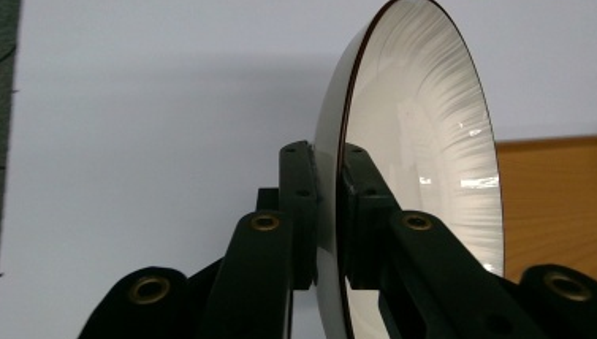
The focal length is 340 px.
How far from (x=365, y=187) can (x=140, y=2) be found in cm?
27.3

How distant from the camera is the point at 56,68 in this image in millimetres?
246

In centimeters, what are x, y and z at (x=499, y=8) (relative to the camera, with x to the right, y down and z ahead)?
(20.4, -16.3, 34.8)

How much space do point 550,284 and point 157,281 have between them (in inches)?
2.74

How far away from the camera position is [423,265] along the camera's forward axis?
0.06 m

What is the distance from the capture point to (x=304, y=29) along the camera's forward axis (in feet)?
0.96

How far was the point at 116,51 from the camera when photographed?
0.848 ft

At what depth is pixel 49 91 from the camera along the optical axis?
0.791ft

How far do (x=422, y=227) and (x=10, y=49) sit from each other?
110.6 centimetres

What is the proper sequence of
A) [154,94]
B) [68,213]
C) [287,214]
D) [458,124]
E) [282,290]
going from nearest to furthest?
[282,290], [287,214], [458,124], [68,213], [154,94]

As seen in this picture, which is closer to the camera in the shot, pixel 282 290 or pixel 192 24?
pixel 282 290

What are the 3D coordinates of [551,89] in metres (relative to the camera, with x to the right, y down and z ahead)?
(0.250, -0.079, 0.338)

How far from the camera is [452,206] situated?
0.19m

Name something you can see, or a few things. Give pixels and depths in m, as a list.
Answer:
- plate (417, 148): 0.181 m

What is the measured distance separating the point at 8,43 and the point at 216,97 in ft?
2.98

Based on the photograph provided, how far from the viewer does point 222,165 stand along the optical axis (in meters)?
0.25

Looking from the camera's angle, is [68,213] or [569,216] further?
[569,216]

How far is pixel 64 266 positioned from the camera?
0.708ft
